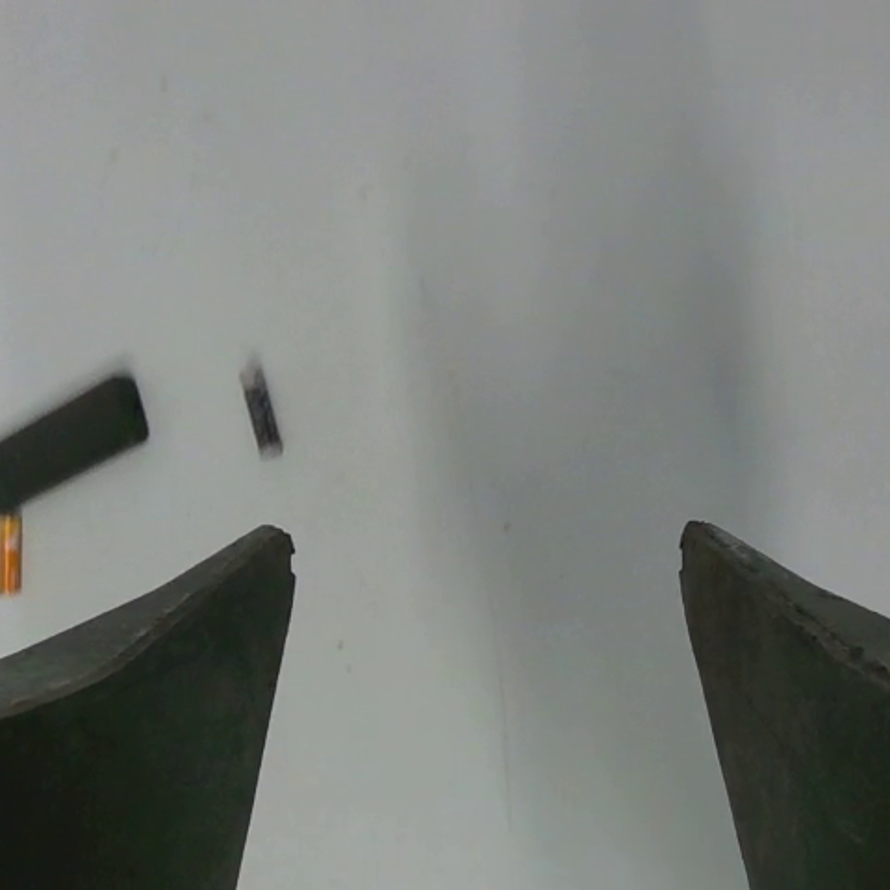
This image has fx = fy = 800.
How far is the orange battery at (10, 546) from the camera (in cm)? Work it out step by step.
Actual size ≈ 4.6 cm
Opposite edges: (10, 514), (10, 596)
Size in pixels = 596 − 514 = 82 px
Depth = focal length × actual size ÷ size in pixels = 800 × 4.6 ÷ 82 = 44.9 cm
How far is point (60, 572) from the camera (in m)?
0.432
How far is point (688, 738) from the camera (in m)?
0.296
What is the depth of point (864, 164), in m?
0.273
